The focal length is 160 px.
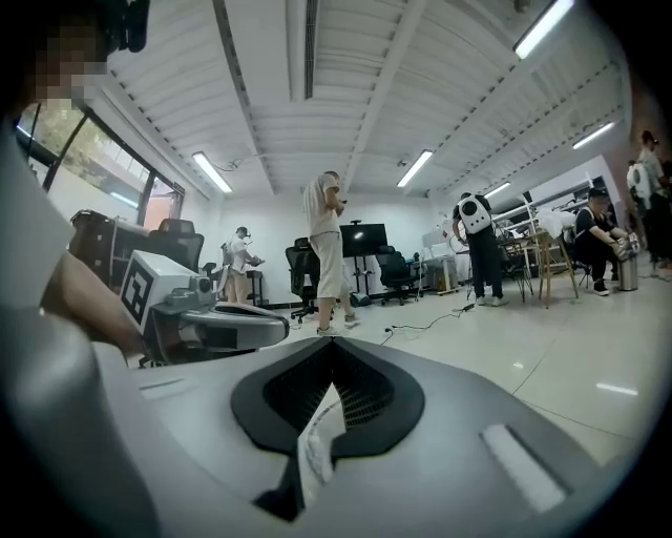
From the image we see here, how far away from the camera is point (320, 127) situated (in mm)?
2119

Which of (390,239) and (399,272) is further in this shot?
(390,239)

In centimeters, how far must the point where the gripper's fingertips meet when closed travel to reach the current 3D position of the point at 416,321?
177.7

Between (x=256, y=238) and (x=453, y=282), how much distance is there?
4601mm

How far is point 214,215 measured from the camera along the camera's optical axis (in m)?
3.264

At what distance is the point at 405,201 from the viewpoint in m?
4.090

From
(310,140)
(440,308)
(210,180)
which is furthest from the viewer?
(210,180)

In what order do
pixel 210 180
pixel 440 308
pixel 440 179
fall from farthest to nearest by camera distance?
1. pixel 440 179
2. pixel 210 180
3. pixel 440 308

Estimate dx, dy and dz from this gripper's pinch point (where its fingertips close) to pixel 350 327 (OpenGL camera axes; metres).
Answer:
(0.168, -0.637, -1.556)

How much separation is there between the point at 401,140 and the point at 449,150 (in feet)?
3.373

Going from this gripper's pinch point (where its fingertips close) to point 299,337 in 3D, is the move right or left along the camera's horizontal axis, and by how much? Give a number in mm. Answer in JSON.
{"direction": "left", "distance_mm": 338}

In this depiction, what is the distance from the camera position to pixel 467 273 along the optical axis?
12.882 feet

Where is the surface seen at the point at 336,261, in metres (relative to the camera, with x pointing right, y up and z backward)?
(0.010, 0.031, -1.499)

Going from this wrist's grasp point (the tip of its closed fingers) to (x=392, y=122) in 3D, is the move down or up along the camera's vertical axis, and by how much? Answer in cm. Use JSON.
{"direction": "up", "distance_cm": 241.3}

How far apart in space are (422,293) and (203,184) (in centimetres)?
553.5

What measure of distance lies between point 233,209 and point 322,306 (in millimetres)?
3636

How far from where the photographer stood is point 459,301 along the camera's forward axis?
201.3 cm

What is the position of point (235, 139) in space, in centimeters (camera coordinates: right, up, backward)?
(-166.6, 209.1, -197.3)

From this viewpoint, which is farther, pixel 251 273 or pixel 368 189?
pixel 368 189

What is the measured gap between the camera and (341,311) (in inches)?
103.05

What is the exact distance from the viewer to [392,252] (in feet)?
10.381

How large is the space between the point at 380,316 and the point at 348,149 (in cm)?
301.2

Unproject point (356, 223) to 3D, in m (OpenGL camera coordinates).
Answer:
(0.476, 0.930, -3.509)

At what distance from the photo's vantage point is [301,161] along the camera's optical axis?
9.444 ft

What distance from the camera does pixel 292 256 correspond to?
1.935 m

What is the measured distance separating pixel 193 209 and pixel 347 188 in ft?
11.949

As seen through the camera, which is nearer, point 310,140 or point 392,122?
point 392,122
